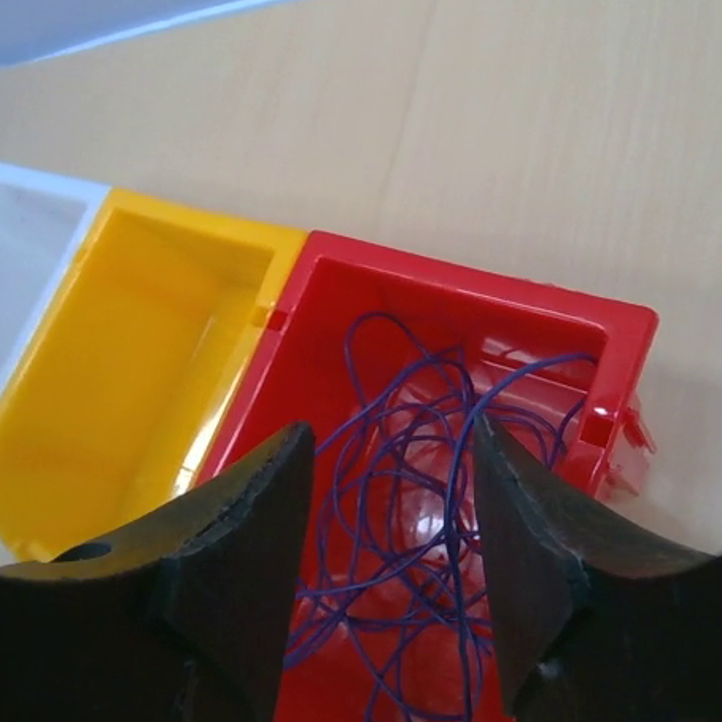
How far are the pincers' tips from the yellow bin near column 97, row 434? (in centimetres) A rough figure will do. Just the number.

20

